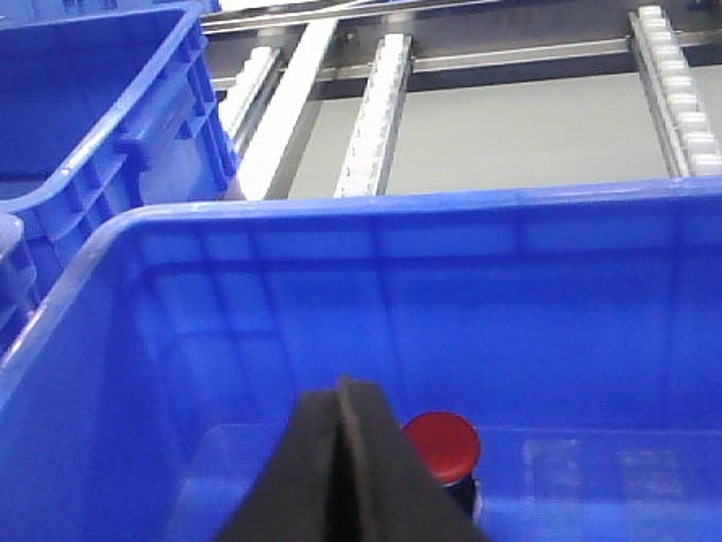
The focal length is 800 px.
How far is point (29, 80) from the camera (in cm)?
77.0
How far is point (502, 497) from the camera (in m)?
0.429
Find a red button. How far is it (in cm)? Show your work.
Pixel: (445, 440)
Edges: (426, 413), (468, 473)
Apparent span = √((468 − 426)² + (473 − 413)²) = 73 px
Real span ≈ 3.5 cm
Depth = focal length × real span / apparent span = 800 × 3.5 / 73 = 38.4 cm
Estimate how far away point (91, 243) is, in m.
0.409
